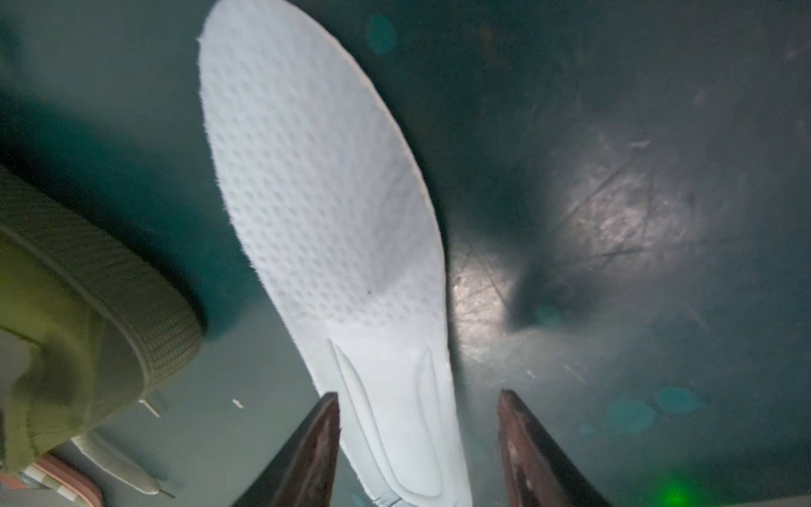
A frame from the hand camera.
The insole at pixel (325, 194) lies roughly 8 centimeters from the fingertips.
